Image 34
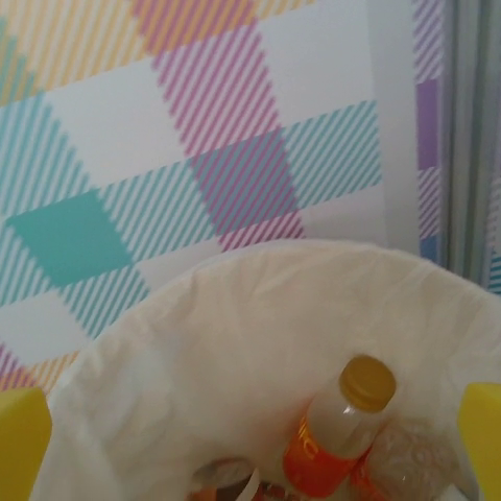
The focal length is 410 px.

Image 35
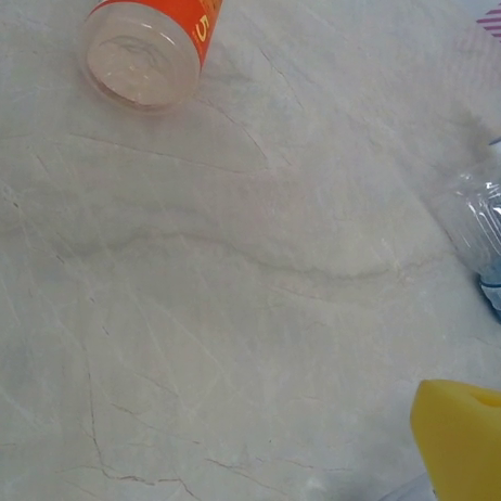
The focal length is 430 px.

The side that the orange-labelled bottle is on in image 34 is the right.
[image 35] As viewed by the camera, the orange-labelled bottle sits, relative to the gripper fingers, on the left.
